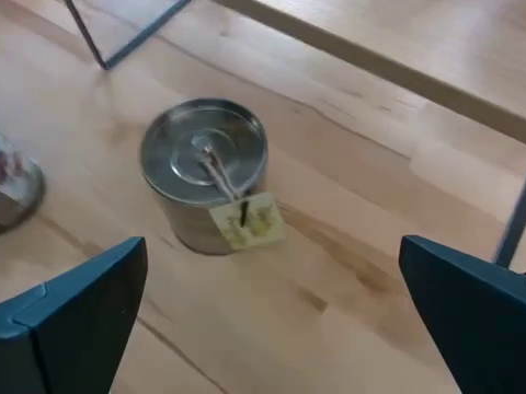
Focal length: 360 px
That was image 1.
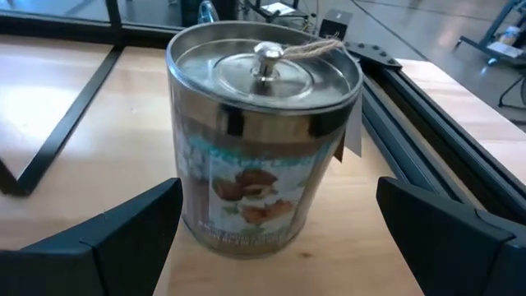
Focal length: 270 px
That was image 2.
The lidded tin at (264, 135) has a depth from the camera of 0.085 m.
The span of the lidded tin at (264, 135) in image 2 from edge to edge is 0.068 m.
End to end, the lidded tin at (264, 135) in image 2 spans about 0.111 m.
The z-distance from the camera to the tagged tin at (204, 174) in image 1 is 0.203 m.
